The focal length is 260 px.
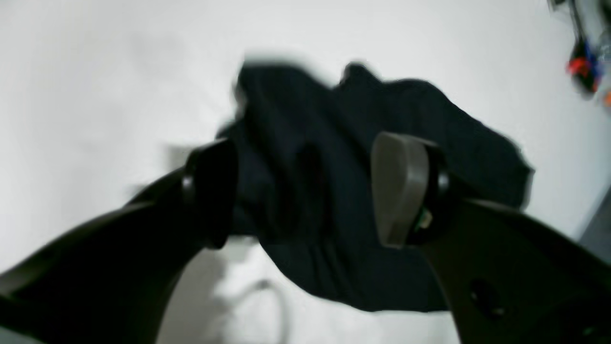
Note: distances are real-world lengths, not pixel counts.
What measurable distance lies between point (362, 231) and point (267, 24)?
10.09 inches

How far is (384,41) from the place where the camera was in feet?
1.08

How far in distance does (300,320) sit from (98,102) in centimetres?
29.6

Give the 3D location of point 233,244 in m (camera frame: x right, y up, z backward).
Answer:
(-0.079, -0.072, -0.265)

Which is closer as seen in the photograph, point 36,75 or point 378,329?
point 36,75

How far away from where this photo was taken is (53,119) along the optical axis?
0.23 m

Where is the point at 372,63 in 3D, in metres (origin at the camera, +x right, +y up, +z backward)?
(0.077, 0.138, -0.323)

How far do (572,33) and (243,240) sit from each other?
66.1 centimetres

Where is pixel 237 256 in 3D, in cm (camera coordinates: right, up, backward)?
(-7.5, -8.4, -26.6)

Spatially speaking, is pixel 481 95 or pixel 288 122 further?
pixel 481 95

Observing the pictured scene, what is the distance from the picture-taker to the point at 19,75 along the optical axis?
222mm

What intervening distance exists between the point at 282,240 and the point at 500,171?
0.34 m

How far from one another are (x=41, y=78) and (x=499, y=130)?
21.87 inches

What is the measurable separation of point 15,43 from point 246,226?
0.859 feet

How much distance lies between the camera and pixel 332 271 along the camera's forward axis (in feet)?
0.96

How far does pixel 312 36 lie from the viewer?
0.987 feet

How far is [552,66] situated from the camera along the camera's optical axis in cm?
43.9

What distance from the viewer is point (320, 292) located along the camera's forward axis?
28.8cm

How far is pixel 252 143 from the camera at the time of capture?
26.5cm

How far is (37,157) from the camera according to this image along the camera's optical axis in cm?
22.0
